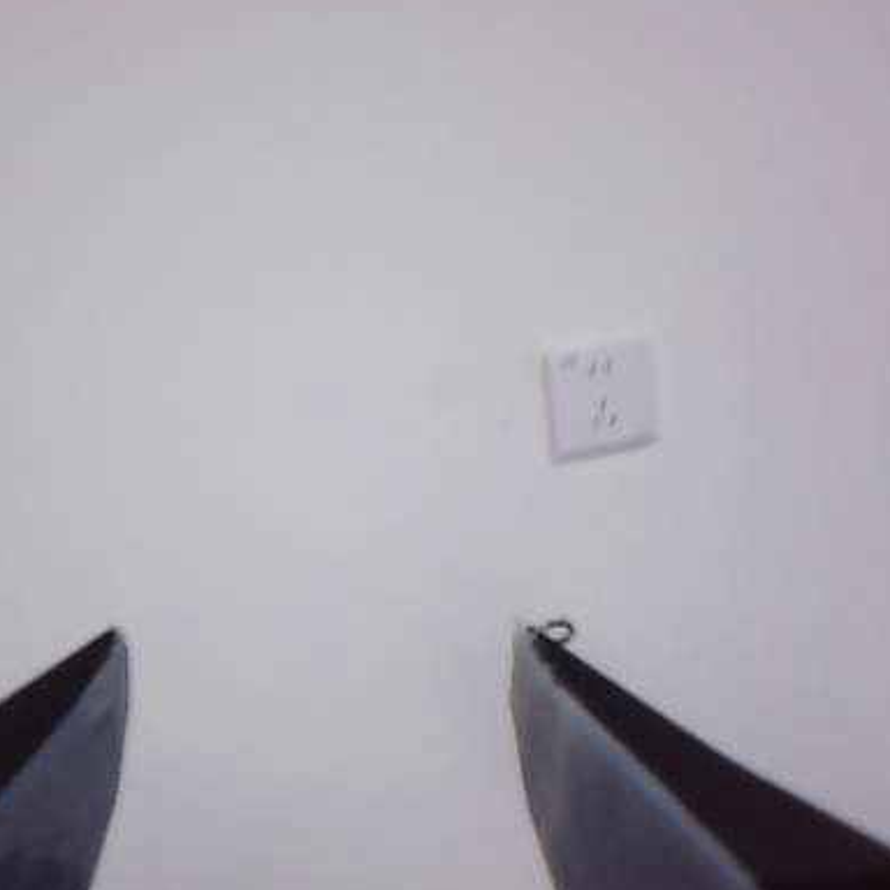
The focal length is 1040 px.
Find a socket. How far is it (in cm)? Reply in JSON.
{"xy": [601, 397], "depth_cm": 84.0}
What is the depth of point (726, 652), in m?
0.890
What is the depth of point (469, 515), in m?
0.846
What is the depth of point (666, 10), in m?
0.811
